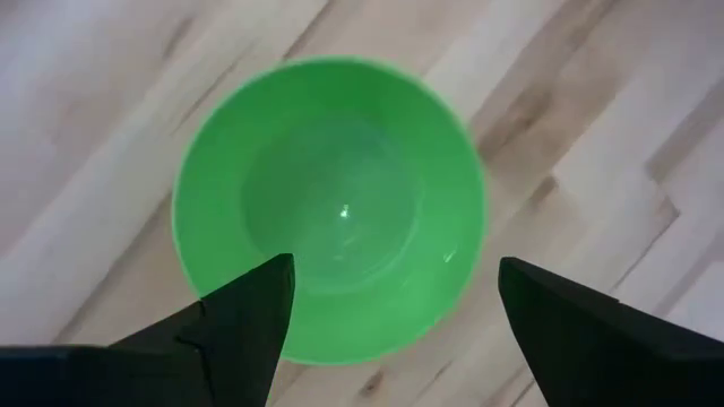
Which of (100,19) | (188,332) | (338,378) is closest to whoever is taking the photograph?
(188,332)

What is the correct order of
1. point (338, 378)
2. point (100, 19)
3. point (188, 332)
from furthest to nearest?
1. point (338, 378)
2. point (100, 19)
3. point (188, 332)

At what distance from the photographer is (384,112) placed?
161 mm

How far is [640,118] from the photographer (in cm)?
20.8

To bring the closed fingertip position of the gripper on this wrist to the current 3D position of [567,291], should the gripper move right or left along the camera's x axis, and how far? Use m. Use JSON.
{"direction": "right", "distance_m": 0.034}

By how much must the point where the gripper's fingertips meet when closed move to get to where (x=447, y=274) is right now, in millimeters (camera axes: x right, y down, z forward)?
(26, 10, 50)

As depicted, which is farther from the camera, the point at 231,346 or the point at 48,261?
the point at 48,261

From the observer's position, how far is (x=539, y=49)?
0.627 ft

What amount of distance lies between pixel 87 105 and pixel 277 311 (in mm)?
138

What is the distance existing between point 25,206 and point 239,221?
0.300 ft

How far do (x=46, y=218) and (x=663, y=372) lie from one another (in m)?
0.216

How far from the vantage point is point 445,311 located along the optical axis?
0.150 m

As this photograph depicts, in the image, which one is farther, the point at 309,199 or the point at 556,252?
the point at 556,252

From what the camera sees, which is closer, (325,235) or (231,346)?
(231,346)

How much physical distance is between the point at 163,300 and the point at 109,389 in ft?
0.507

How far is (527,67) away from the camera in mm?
191

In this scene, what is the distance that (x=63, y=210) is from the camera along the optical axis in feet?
0.532

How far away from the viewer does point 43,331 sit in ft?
0.551

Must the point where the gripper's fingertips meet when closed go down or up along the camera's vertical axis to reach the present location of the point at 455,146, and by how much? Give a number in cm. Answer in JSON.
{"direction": "up", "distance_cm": 4.3}

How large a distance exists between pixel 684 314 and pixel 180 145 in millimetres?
316

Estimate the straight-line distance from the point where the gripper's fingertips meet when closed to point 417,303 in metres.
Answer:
0.059

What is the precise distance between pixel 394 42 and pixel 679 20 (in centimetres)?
16.6

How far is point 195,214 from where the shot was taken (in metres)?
0.138

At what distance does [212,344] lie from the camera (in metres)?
0.061

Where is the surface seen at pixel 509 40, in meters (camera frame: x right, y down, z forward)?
(0.074, -0.086, 0.187)

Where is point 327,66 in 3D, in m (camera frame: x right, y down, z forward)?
(-0.014, -0.051, 0.132)

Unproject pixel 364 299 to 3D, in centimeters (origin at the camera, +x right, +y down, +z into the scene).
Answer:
(0.0, 4.5, 18.0)
